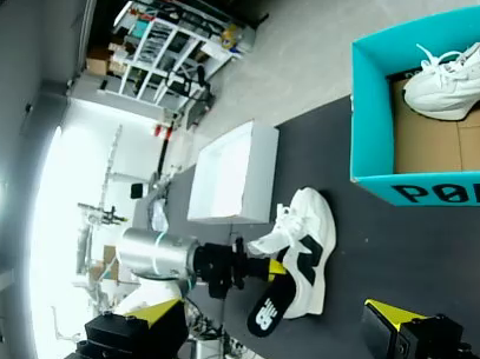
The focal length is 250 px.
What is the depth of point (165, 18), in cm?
217.3
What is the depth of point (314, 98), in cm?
178.8
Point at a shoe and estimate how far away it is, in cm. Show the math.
Pixel: (303, 232)
Edges: (278, 207), (323, 296)
Size in pixels = √((323 - 278)² + (296 - 207)²) = 100 px
Actual size ≈ 21.8 cm
Depth = focal length · actual size / size in pixels = 250 · 21.8 / 100 = 54.5 cm
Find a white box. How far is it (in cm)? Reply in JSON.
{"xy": [232, 183], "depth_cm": 88.9}
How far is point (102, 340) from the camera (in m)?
0.066
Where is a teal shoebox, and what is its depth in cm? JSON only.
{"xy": [385, 53], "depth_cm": 37.4}
